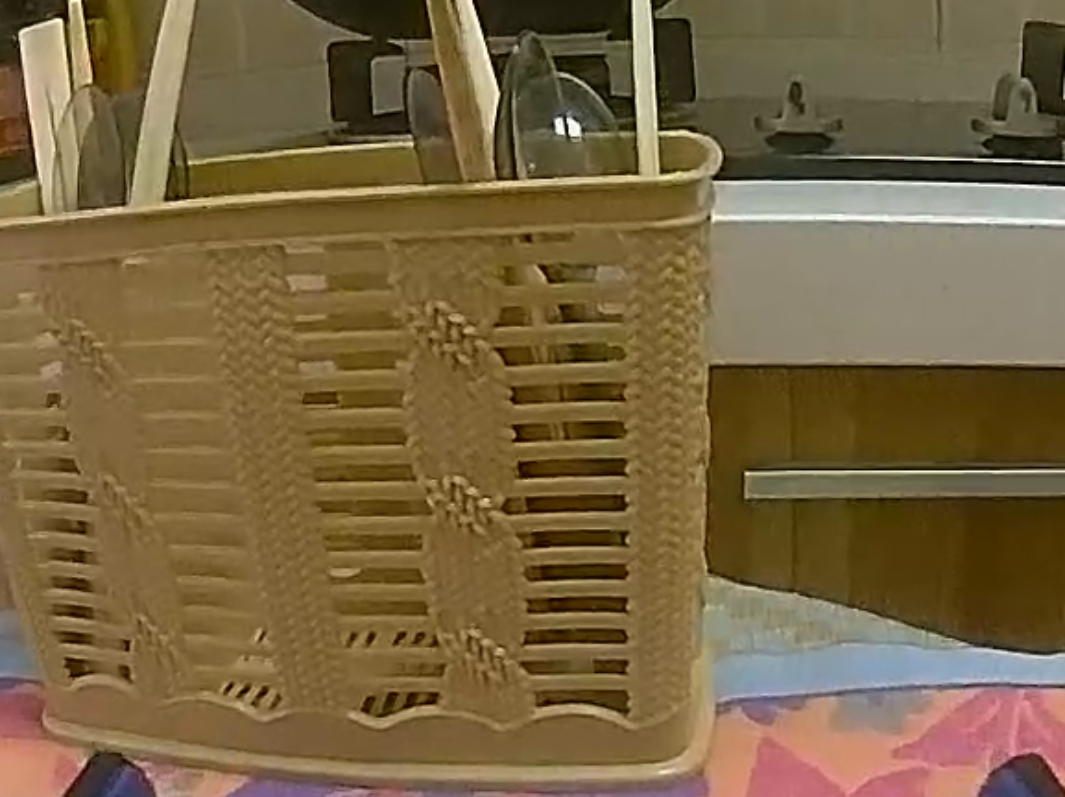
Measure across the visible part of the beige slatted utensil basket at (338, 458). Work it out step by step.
True size ~ 16.4 cm
Edge pixels: (321, 150), (344, 777)
Apparent size = sqrt((344 - 321)**2 + (777 - 150)**2) = 627 px
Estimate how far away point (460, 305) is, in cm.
22.6
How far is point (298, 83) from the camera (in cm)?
94.9
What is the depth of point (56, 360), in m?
0.24
